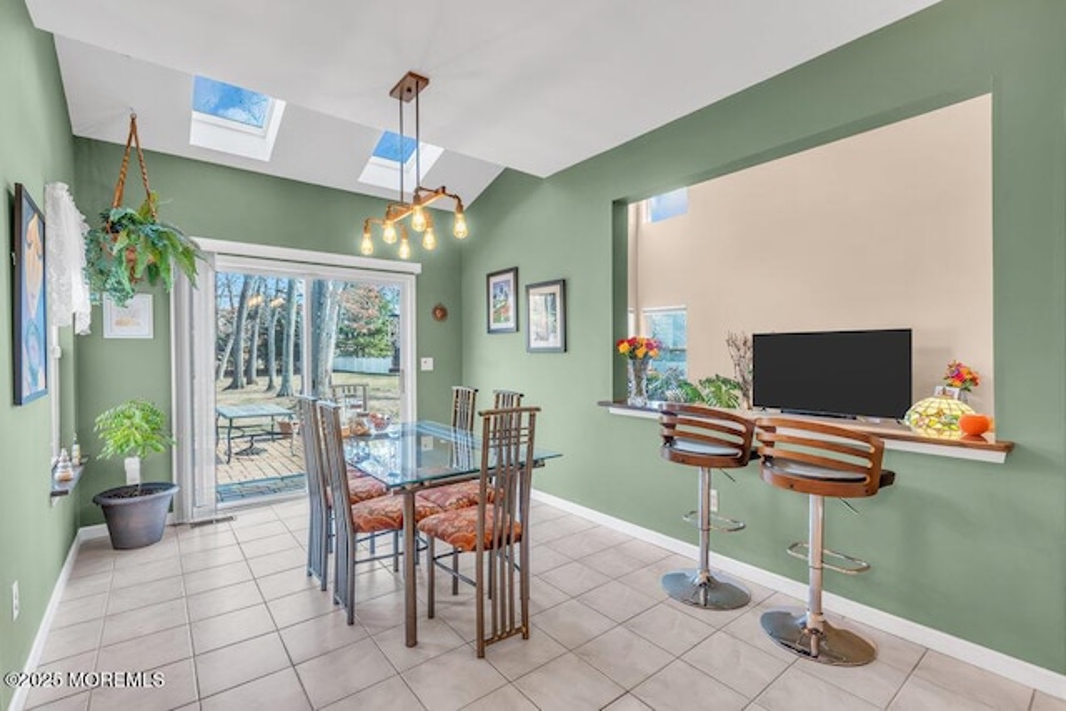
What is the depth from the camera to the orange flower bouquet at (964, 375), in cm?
349.0
